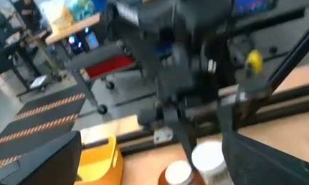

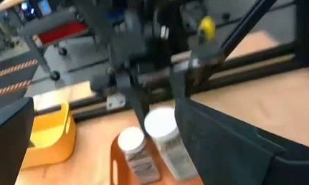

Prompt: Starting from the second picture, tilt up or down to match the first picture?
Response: Up

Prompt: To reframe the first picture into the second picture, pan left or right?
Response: Right

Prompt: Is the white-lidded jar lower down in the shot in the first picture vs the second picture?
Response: Yes

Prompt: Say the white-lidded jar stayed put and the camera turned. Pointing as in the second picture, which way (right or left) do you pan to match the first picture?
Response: Left

